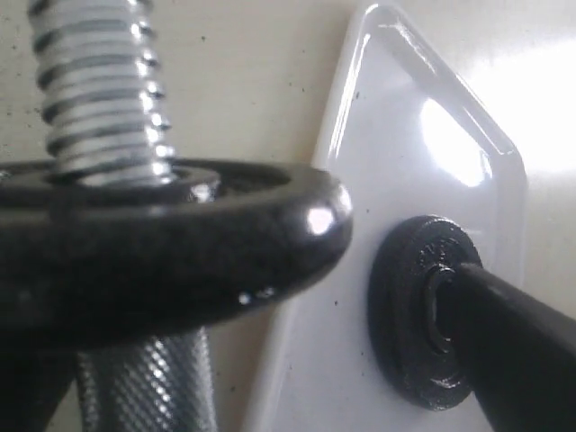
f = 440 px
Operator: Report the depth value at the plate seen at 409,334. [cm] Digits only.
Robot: 19.9
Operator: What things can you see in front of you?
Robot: A threaded dumbbell bar, two black weight plates, a white tray
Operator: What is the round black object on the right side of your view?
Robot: It is a small black weight plate with raised lettering.
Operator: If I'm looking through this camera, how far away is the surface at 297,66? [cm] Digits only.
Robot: 19.8
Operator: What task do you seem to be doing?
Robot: Handling dumbbell weight plates, perhaps assembling or taking apart a dumbbell
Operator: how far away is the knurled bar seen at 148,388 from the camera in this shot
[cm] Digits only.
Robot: 8.0
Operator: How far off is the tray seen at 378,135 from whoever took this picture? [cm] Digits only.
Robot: 22.9
